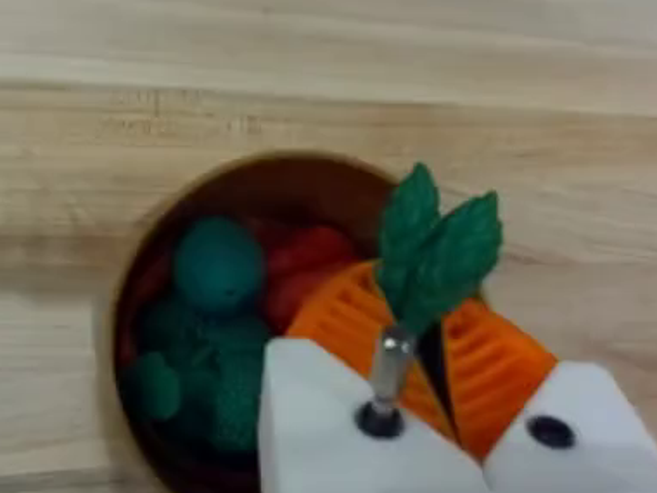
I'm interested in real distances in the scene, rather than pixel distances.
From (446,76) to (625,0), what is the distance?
149mm

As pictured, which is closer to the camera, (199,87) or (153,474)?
(153,474)

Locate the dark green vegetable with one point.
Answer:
(434, 262)

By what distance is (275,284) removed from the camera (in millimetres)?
254

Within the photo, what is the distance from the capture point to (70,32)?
11.93 inches

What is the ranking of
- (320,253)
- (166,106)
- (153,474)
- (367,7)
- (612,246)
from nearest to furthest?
(153,474), (320,253), (166,106), (367,7), (612,246)

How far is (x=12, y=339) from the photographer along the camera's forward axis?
0.875 feet

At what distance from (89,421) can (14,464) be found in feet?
0.118

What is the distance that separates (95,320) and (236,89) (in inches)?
5.51

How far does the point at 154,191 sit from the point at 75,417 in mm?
114

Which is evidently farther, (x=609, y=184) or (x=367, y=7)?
(x=609, y=184)

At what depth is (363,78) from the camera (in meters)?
0.360

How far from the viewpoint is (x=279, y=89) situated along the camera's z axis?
0.339 meters

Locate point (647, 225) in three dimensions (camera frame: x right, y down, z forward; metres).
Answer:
(0.190, -0.012, 0.411)

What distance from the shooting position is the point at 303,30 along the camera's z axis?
35.2 cm

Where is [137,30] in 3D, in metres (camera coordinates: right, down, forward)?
(-0.098, -0.111, 0.316)

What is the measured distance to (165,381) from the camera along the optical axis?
20.3 cm

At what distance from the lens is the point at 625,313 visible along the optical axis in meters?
0.392
